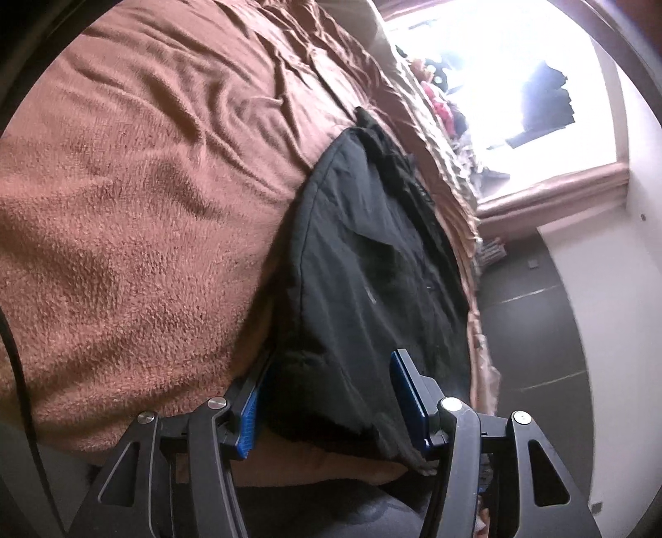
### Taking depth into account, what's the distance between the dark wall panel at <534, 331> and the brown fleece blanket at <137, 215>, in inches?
around 79.5in

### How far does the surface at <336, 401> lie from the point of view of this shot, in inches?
around 4.2in

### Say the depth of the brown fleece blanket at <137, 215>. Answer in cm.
around 7.9cm

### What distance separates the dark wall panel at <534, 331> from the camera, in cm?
around 136.6cm

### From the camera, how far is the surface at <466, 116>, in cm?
around 137.1cm

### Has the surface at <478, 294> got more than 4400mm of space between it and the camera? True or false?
false

